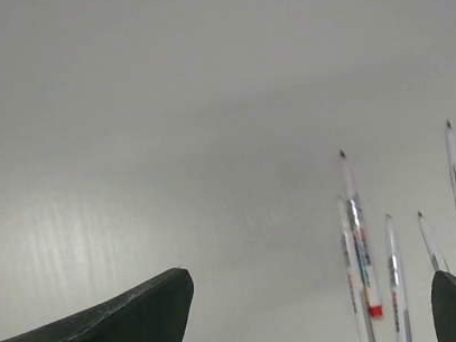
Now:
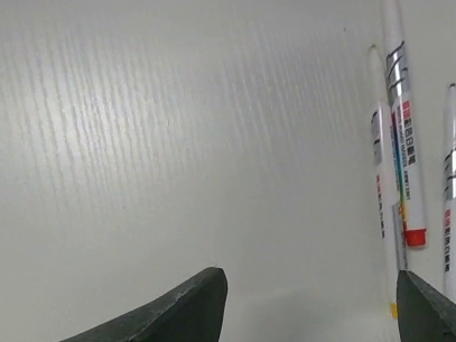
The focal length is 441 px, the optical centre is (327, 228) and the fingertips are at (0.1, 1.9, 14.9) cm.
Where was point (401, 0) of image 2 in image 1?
[353, 169]
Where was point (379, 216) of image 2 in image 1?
[351, 299]
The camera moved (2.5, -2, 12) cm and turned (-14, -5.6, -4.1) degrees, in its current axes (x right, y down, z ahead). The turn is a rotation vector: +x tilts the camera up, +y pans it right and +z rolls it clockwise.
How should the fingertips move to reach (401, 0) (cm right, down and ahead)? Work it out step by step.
In image 1: (353, 169)
Lens distortion: small
With the camera's turn undone = (353, 169) rotated by (14, 5.6, 4.1) degrees = (409, 56)
Shift in y = 56 - 0 = 56 px
Pixels from centre = 56 - 228 = -172 px
Depth = (focal length · move down - pixels from centre · move ahead) / shift = (441 · (-2) - (-172) · 12) / 56 = (-882 - (-2064)) / 56 = 1182 / 56 = 21.1 cm
Right of the camera = (x - centre x) · depth / focal length = (401 - 327) · 21.1 / 441 = 3.5 cm
Down from the camera = (y - centre y) · depth / focal length = (0 - 228) · 21.1 / 441 = -10.9 cm
From the fingertips = (right, down, depth) - fingertips = (3.5, -10.9, 21.1) - (0.1, 1.9, 14.9) = (3.4, -12.8, 6.2) cm
Between the fingers? no
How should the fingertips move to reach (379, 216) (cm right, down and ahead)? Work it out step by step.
In image 1: (351, 299)
Lens distortion: small, but the shift is too small to rely on once the turn is undone
Depth by eye ≈ 20.9 cm
Right of the camera = (x - centre x) · depth / focal length = (379 - 327) · 20.9 / 441 = 2.5 cm
Down from the camera = (y - centre y) · depth / focal length = (216 - 228) · 20.9 / 441 = -0.6 cm
From the fingertips = (right, down, depth) - fingertips = (2.5, -0.6, 20.9) - (0.1, 1.9, 14.9) = (2.4, -2.5, 6.0) cm
Between the fingers? no
